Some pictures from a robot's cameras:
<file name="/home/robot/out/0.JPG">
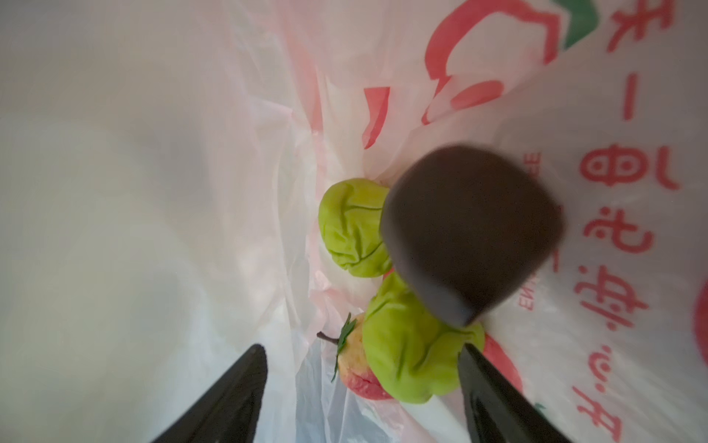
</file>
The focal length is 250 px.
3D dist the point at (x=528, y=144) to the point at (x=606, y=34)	3cm
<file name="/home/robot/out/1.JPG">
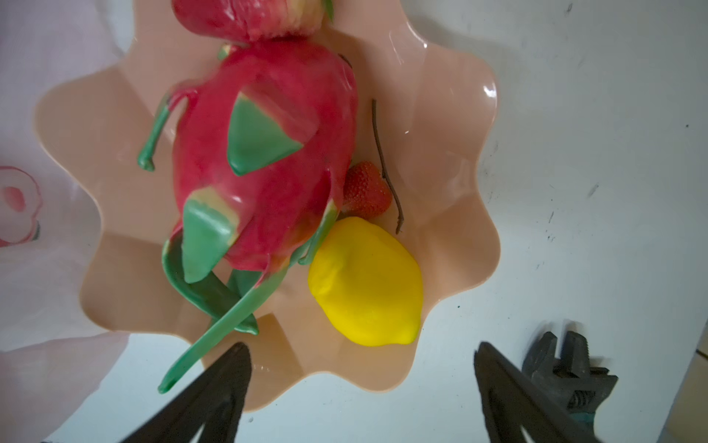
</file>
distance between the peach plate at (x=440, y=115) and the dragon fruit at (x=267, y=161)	12cm
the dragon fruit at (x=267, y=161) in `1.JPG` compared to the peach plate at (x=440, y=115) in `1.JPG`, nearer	the dragon fruit
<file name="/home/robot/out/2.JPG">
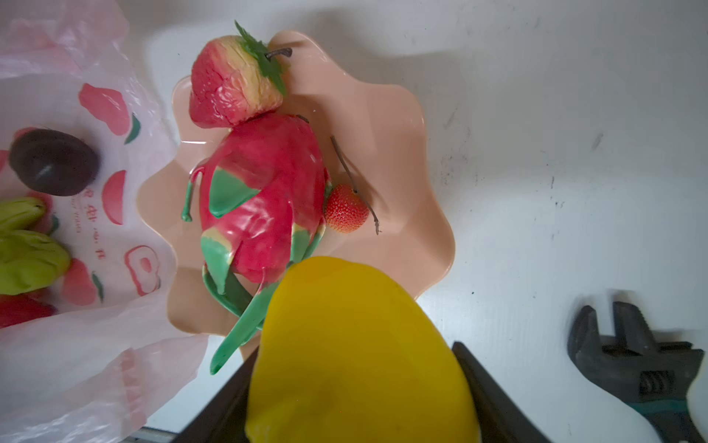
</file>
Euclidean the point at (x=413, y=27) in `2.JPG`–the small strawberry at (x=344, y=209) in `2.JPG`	17cm
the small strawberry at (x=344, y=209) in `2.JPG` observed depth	20cm
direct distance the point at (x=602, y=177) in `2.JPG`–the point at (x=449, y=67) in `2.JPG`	16cm
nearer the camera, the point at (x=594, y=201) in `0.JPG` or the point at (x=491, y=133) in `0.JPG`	the point at (x=594, y=201) in `0.JPG`
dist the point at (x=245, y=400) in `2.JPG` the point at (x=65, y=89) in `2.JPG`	42cm
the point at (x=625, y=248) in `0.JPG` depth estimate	8cm
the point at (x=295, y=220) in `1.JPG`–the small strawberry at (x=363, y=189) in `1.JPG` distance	6cm
